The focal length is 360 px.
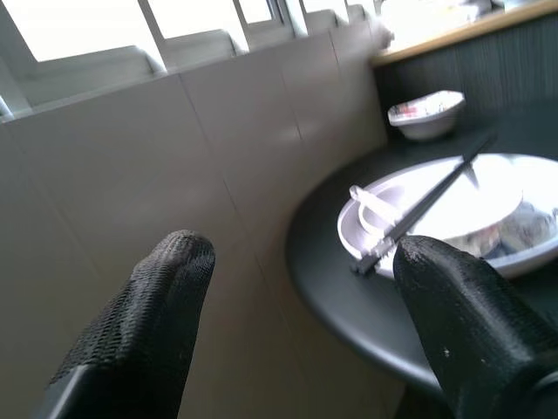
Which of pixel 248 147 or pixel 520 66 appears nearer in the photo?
pixel 248 147

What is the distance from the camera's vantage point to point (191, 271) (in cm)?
8.5

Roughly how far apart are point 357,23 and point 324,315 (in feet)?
2.340

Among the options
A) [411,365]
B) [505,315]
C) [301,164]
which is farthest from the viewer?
[301,164]

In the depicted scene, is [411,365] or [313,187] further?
[313,187]

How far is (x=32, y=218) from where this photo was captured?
0.994 ft

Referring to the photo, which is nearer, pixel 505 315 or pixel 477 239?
pixel 505 315

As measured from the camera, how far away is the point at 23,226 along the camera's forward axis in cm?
29.9

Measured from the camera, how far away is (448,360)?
7.8cm

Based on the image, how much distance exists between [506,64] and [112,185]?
0.739m

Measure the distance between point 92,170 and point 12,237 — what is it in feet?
0.289

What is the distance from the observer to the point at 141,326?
0.062 meters

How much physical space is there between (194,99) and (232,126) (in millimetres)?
65

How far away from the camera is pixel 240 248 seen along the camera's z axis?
1.607 ft

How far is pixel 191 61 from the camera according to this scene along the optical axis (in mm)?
531

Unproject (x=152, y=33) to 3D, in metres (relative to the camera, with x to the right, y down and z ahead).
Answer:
(-0.162, -0.226, 0.449)

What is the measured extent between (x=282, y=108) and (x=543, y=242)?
1.315 feet

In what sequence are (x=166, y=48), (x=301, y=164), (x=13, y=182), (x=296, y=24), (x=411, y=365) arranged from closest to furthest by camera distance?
(x=411, y=365), (x=13, y=182), (x=166, y=48), (x=301, y=164), (x=296, y=24)

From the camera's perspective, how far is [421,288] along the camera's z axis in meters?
0.087

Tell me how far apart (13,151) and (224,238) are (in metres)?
0.245

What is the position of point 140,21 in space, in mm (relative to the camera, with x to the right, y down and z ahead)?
(-176, -241, 446)

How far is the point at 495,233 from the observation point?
0.275 m

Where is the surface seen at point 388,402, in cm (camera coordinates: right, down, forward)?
(26.8, 47.2, 87.4)
